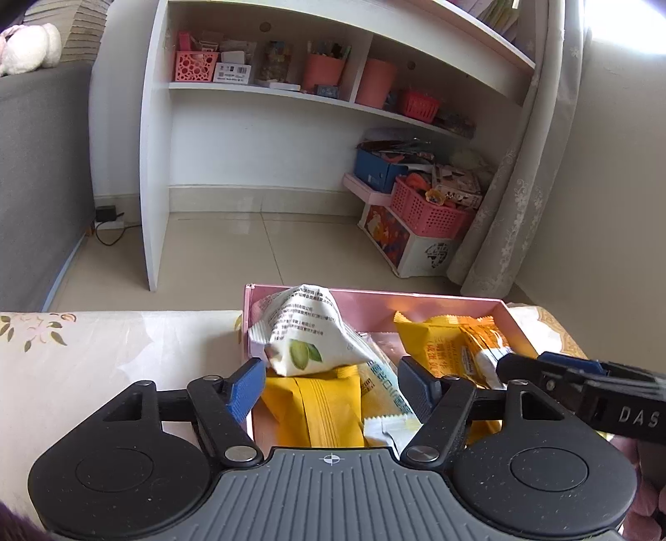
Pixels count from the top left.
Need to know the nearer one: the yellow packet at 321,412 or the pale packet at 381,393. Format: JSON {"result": "yellow packet"}
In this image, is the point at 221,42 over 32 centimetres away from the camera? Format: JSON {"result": true}
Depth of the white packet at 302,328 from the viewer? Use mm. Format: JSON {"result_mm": 184}
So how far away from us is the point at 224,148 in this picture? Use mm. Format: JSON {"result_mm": 876}
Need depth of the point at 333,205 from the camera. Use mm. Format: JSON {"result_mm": 1153}
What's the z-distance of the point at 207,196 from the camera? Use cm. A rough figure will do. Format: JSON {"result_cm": 95}
